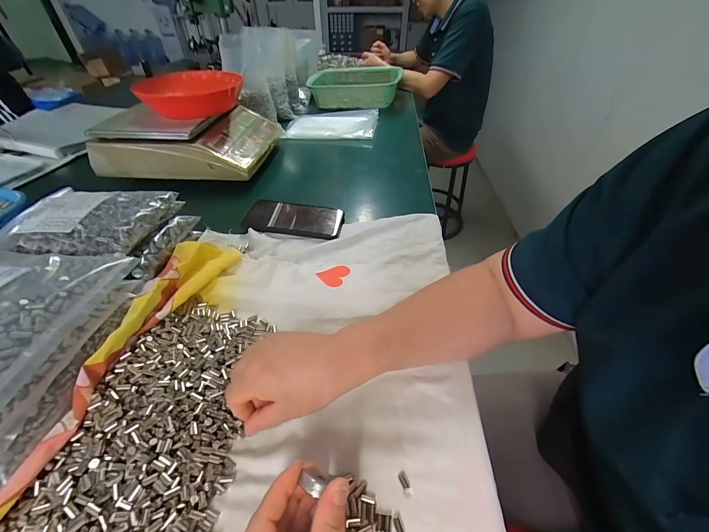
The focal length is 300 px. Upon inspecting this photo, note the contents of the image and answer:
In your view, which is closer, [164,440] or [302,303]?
[164,440]

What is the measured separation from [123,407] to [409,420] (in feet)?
0.861

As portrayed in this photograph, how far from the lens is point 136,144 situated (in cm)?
57.2

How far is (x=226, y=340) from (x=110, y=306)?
4.83 inches

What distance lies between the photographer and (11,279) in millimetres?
277

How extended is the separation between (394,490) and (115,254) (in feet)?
1.224

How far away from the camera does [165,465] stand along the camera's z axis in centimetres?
24.5

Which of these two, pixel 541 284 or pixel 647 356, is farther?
pixel 541 284

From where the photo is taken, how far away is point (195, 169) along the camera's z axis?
0.600m

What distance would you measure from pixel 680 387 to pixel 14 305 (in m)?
0.481

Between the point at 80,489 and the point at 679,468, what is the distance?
1.297 ft

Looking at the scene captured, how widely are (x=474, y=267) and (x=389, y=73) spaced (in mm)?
822

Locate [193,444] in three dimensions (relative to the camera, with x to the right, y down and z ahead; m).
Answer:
(-0.139, 0.154, 0.260)

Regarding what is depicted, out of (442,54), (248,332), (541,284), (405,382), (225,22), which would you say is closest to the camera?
(541,284)

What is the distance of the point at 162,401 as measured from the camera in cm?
27.8

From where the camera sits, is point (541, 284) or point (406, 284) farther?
point (406, 284)

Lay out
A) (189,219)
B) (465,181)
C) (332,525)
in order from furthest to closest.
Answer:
1. (465,181)
2. (189,219)
3. (332,525)

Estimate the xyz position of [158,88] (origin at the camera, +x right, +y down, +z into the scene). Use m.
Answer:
(-0.401, -0.363, 0.619)

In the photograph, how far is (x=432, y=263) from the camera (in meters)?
0.437

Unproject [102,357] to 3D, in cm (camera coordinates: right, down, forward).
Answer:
(-24.7, 8.9, 29.6)

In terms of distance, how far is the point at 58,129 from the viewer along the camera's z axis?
83.1 cm

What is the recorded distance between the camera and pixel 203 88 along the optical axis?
652 millimetres

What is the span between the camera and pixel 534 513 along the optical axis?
0.390 m
